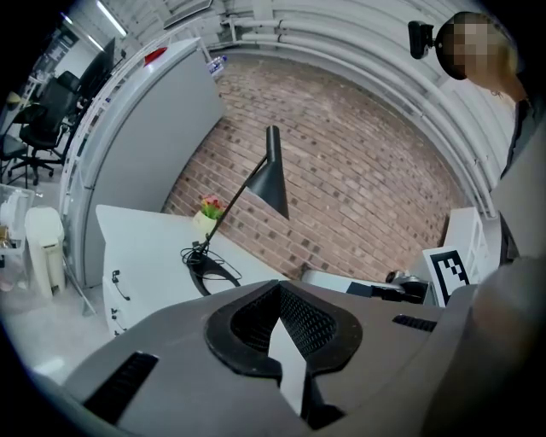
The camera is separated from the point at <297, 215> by 28.4 inches.
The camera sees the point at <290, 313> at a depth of 3.5 inches.
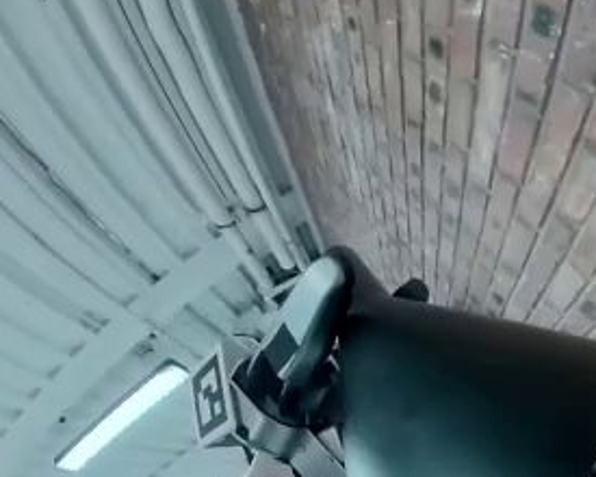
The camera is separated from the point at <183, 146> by 51.0 inches.
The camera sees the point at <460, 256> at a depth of 27.1 inches.
